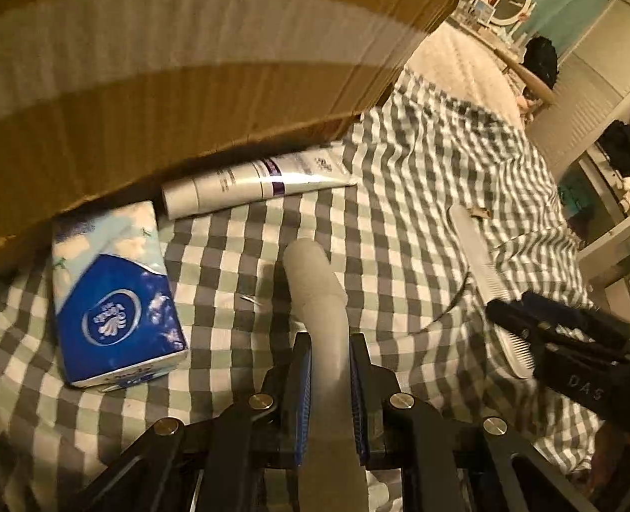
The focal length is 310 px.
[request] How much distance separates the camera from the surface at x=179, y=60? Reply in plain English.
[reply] Looks like 0.074 metres.
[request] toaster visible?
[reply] No.
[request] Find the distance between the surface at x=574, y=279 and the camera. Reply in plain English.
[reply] I'd say 0.275 metres.
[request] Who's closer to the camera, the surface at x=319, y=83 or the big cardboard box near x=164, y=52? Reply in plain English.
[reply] That would be the big cardboard box near x=164, y=52.
